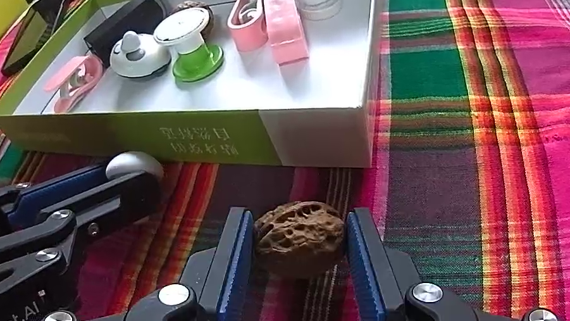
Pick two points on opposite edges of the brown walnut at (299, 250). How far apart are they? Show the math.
Physical size ≈ 2.5 cm
Opposite edges: (299, 201), (299, 278)
Apparent size = 278 - 201 = 77 px
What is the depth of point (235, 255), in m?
0.095
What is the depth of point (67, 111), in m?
0.228
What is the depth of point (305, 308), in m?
0.123
